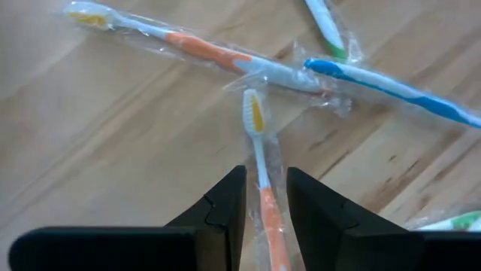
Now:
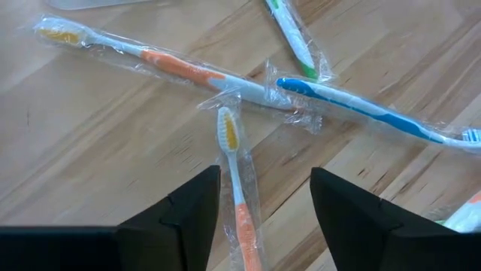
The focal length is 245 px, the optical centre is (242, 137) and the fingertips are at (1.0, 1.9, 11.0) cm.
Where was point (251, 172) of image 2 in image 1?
[278, 156]
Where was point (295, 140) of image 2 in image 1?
[323, 123]
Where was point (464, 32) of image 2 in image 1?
out of view
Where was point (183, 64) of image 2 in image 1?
[208, 46]
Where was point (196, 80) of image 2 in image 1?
[221, 62]
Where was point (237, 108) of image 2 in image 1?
[264, 90]
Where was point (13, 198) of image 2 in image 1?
[45, 180]
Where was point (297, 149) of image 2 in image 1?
[325, 133]
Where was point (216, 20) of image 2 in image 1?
[242, 0]
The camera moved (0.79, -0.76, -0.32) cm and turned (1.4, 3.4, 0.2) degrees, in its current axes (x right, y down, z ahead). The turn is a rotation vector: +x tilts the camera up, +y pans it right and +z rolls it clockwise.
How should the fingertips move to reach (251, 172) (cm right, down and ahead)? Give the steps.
In image 1: (278, 156)
Lens distortion: small
Without the rotation = (278, 156) rotated by (-1.4, -3.4, -0.2) degrees = (263, 162)
Disparity in x = 263 - 251 = 12 px
Pixels from centre = 263 - 242 = 21 px
Depth = (focal length * move right - pixels from centre * move ahead) / disparity = (245 * 0.79 - 21 * (-0.32)) / 12 = (193.55 - (-6.72)) / 12 = 200.27 / 12 = 16.7 cm
Right of the camera = (x - centre x) * depth / focal length = (251 - 242) * 16.7 / 245 = 0.6 cm
Down from the camera = (y - centre y) * depth / focal length = (172 - 137) * 16.7 / 245 = 2.4 cm
Offset = (right, down, depth) - fingertips = (0.6, 2.4, 16.7) - (1.0, 1.9, 11.0) = (-0.4, 0.5, 5.7) cm
Between the fingers? no
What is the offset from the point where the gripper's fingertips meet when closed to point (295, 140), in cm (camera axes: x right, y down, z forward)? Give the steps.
In image 1: (323, 123)
Lens distortion: small
Without the rotation = (323, 123) rotated by (-1.4, -3.4, -0.2) degrees = (307, 129)
Disparity in x = 307 - 295 = 12 px
Pixels from centre = 307 - 242 = 65 px
Depth = (focal length * move right - pixels from centre * move ahead) / disparity = (245 * 0.79 - 65 * (-0.32)) / 12 = (193.55 - (-20.8)) / 12 = 214.35 / 12 = 17.9 cm
Right of the camera = (x - centre x) * depth / focal length = (295 - 242) * 17.9 / 245 = 3.9 cm
Down from the camera = (y - centre y) * depth / focal length = (140 - 137) * 17.9 / 245 = 0.2 cm
Offset = (right, down, depth) - fingertips = (3.9, 0.2, 17.9) - (1.0, 1.9, 11.0) = (2.9, -1.7, 6.9) cm
Between the fingers? no
